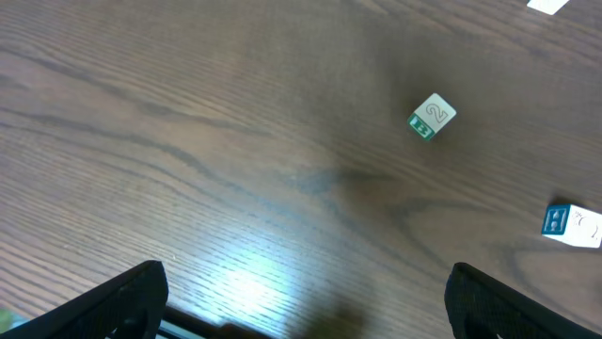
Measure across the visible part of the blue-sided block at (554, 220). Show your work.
Real size ~ 2.9 cm
Opposite edges: (552, 235), (558, 205)
Size in the image = sqrt((558 - 552)**2 + (235 - 205)**2) = 31 px
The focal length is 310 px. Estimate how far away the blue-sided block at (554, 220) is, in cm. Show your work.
Depth = focal length * real size / size in the image = 310 * 2.9 / 31 = 29.0 cm
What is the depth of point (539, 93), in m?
0.324
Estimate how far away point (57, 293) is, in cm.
31.7
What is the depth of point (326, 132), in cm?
33.0
